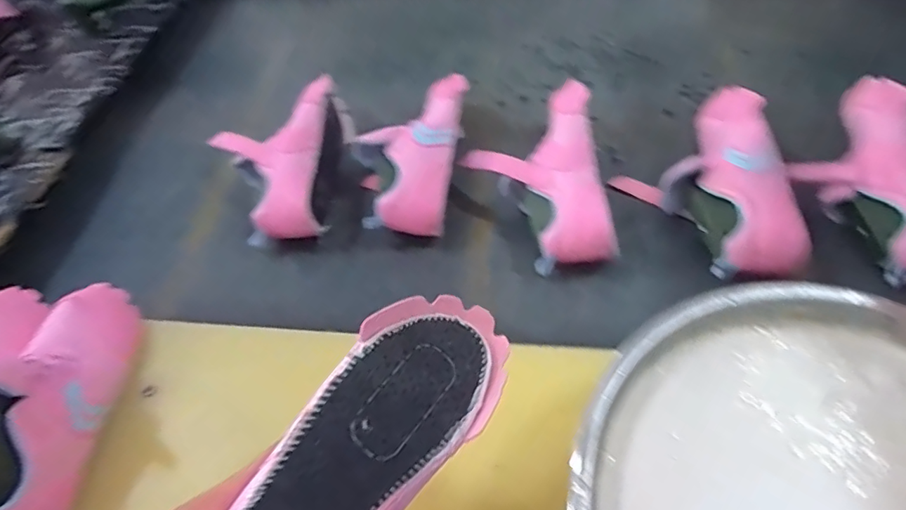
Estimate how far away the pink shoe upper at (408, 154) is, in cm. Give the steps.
Endpoints: (455, 73), (428, 237)
Actual size ~ 21.0 cm
Size in the image = sqrt((455 - 428)**2 + (237 - 73)**2) = 166 px
Focal length ~ 520 px
Depth = focal length * actual size / size in the image = 520 * 21.0 / 166 = 65.8 cm
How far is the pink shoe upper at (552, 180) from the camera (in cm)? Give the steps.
Endpoints: (574, 79), (541, 275)
Actual size ~ 23.0 cm
Size in the image = sqrt((574 - 541)**2 + (275 - 79)**2) = 199 px
Depth = focal length * actual size / size in the image = 520 * 23.0 / 199 = 60.1 cm
